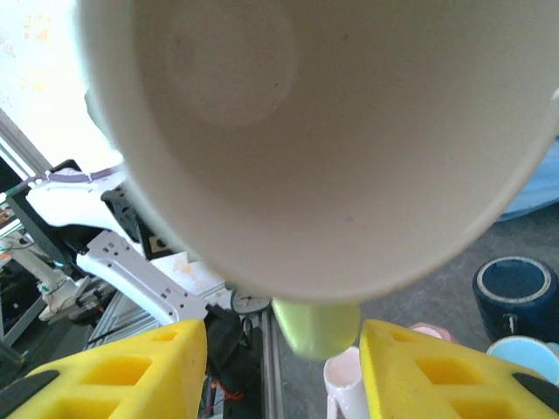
Per the end effector's camera, does it need to go up or down to point at the pale blue cup at column 528, row 353? The gripper, to aim squarely at the pale blue cup at column 528, row 353, must move in the image down.
Question for the scene: gripper goes 33 cm ahead in its facing direction — is the blue mug at column 515, row 287 still beyond it? No.
For the tool to point directly at the white mug at column 342, row 368, does it move up or down in the camera picture? The gripper, to aim squarely at the white mug at column 342, row 368, must move in the image down.
